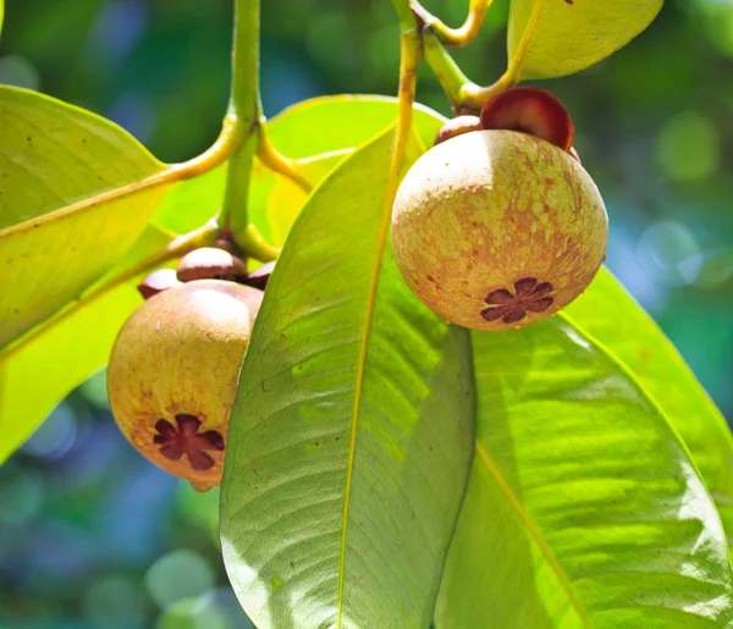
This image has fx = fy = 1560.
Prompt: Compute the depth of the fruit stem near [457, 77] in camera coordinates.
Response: 44.4 cm

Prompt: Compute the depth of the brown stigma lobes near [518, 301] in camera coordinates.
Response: 40.3 cm

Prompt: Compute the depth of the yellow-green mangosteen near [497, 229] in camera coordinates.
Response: 39.1 cm

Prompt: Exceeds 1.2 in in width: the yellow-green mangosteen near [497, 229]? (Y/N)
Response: Y

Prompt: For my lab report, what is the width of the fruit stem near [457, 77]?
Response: 0.8 cm

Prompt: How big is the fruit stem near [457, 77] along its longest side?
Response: 2.4 cm

